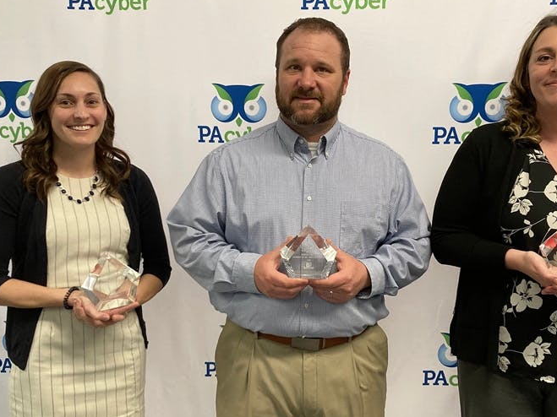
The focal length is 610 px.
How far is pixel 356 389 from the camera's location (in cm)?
167

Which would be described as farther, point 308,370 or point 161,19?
point 161,19

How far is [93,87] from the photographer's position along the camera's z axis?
1.85m

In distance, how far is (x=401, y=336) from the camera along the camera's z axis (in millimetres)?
2346

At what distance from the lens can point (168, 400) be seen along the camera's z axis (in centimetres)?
247

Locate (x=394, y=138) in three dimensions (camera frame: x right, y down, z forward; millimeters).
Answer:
(433, -262, 2284)

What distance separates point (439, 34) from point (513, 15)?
0.26 m

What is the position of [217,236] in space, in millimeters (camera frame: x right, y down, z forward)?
(-170, 81, 1715)

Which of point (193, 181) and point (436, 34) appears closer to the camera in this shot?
point (193, 181)

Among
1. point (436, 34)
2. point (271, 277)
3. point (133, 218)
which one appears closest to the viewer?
point (271, 277)

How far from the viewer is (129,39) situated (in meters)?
2.39

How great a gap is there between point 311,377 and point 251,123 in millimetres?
1092

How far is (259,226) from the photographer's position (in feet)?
5.50

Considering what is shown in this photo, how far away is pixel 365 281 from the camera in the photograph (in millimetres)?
1608

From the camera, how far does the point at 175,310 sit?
243 cm

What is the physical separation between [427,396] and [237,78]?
1.44 metres

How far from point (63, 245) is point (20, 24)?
1.09 m

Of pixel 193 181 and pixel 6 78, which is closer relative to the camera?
pixel 193 181

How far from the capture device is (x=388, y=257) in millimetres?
1658

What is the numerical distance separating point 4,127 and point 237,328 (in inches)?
54.1

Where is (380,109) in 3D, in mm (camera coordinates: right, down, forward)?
(381, -367, 2279)

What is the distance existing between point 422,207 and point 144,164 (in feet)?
3.80

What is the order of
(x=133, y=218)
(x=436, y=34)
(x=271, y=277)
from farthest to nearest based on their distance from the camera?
1. (x=436, y=34)
2. (x=133, y=218)
3. (x=271, y=277)
